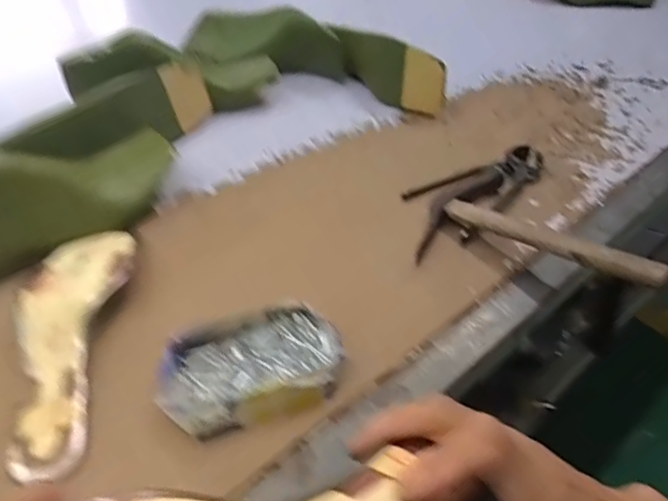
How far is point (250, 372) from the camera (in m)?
0.41
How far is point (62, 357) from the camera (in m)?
0.41
